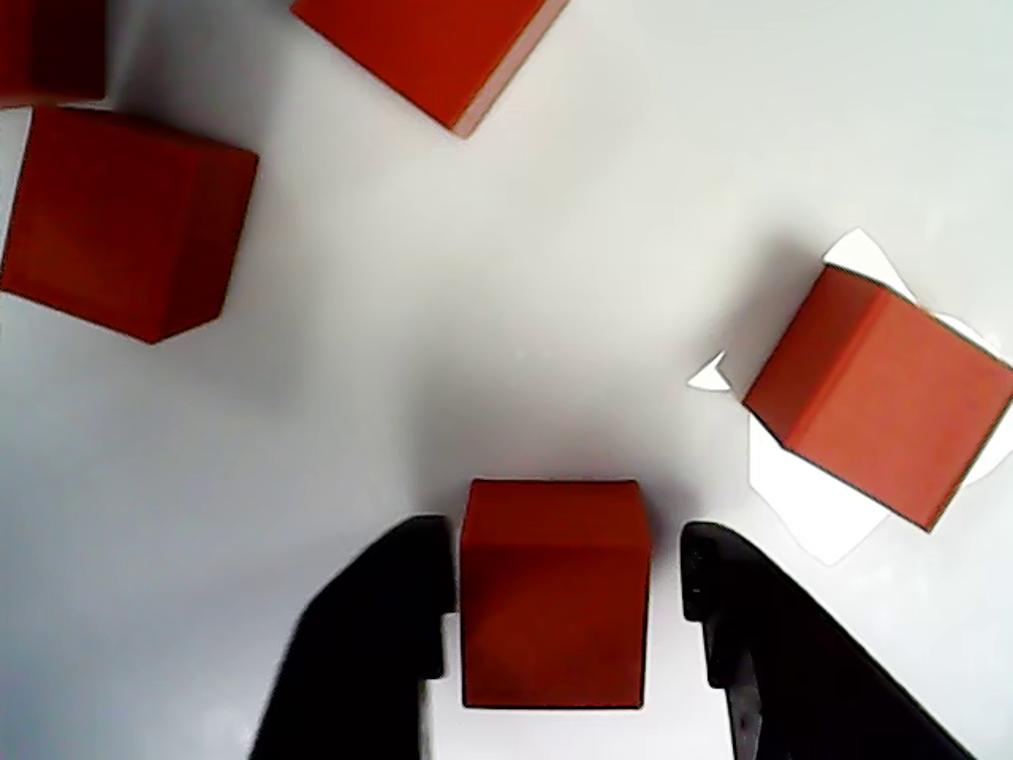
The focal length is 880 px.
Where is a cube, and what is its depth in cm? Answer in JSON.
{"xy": [554, 589], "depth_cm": 9.2}
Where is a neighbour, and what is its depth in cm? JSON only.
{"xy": [877, 396], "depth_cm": 8.9}
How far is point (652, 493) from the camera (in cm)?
11.0
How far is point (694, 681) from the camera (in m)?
0.114
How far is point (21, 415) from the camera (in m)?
0.103
